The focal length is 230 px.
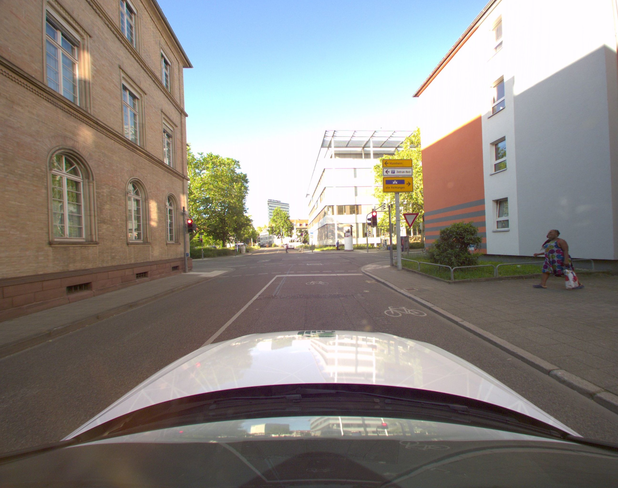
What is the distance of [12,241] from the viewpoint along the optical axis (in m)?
5.49

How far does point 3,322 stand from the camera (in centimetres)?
511

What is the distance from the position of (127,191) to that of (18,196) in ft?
13.2

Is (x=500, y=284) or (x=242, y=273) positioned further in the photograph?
(x=242, y=273)

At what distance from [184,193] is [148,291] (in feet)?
26.6

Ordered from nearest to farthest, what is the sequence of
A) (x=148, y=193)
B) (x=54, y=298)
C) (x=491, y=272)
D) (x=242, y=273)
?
1. (x=54, y=298)
2. (x=491, y=272)
3. (x=148, y=193)
4. (x=242, y=273)

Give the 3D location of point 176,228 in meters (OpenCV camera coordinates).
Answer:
(-8.14, -0.84, 13.76)

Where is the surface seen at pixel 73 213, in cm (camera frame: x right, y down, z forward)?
(-775, -94, 748)

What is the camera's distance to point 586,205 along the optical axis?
25.5 ft

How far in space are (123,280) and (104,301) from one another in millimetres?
2427

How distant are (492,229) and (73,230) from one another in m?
17.1

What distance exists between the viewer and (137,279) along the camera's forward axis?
390 inches

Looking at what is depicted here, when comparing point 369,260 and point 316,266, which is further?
point 369,260

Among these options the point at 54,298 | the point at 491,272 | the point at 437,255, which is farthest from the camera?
the point at 437,255

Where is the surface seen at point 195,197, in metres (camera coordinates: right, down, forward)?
(-15.00, -5.64, 29.38)

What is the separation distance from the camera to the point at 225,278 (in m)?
11.7

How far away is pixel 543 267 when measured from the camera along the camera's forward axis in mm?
6251

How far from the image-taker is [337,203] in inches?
1862

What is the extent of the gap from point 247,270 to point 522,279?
13.1 m

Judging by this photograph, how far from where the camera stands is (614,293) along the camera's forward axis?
5.23 m

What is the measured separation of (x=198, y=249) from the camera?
3416 cm

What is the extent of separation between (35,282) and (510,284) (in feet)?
42.6

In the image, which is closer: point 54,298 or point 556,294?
point 556,294
